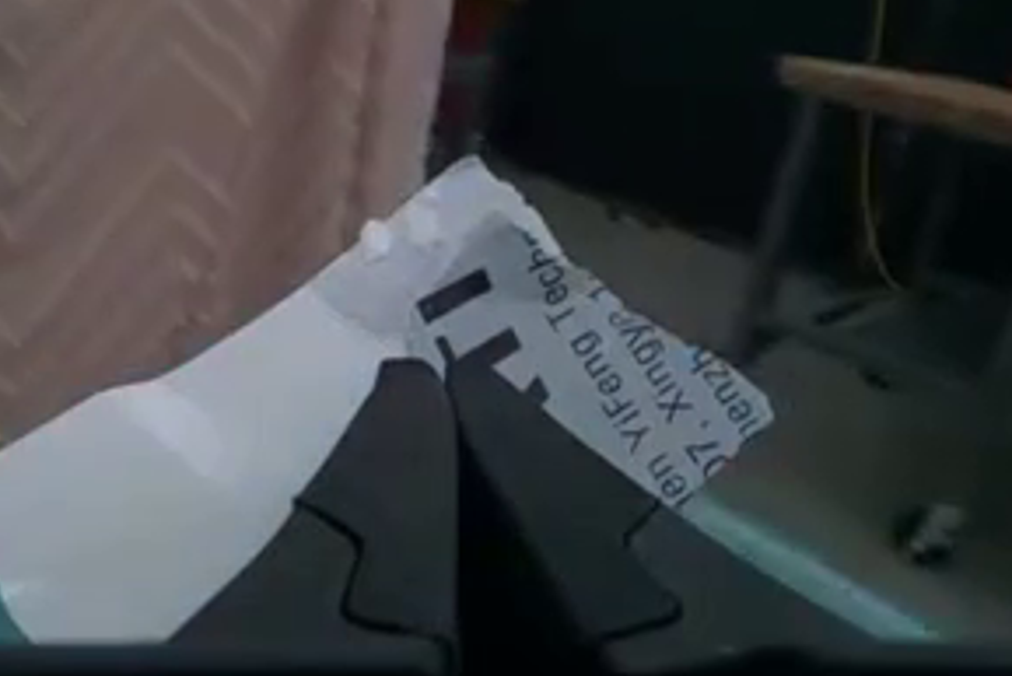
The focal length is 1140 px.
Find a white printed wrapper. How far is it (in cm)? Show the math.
Position in the image: (523, 313)
Endpoints: (445, 275), (729, 461)
Apparent span = sqrt((729 - 445)^2 + (461 - 275)^2) = 339 px
Physical span ≈ 3.4 cm
Depth = focal length * physical span / apparent span = 1140 * 3.4 / 339 = 11.4 cm
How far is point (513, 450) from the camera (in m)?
0.085
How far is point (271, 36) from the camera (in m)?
1.214
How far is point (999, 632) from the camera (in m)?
2.224
